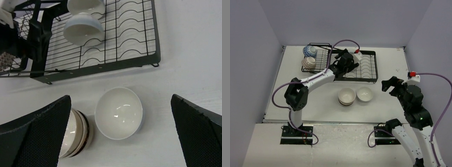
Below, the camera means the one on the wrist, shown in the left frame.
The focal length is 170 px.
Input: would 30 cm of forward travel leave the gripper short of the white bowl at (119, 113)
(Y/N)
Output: N
